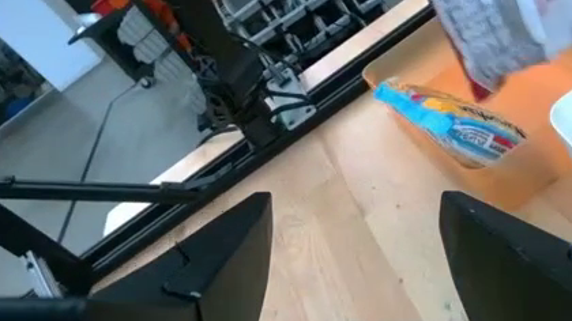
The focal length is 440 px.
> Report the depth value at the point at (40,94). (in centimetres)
542.8 centimetres, roughly.
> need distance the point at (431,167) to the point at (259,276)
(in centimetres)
It comes to 40.0 centimetres.
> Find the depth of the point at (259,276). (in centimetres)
Looks like 9.2 centimetres.
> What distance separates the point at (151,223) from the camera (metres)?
It's 0.693 metres away.
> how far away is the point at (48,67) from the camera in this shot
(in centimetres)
535.8 centimetres or so.
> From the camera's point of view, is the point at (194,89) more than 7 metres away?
No.
